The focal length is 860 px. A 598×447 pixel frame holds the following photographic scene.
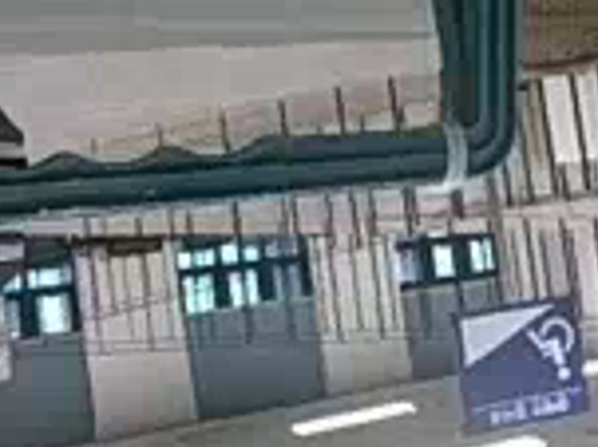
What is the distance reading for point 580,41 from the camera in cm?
177.2

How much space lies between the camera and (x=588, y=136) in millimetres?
5173

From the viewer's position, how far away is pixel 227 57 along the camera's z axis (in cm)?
383.8

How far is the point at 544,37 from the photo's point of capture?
1.757m

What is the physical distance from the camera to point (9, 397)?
7787 millimetres

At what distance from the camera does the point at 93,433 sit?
318.02 inches

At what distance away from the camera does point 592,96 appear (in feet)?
16.787

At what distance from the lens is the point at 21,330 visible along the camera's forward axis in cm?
774.6
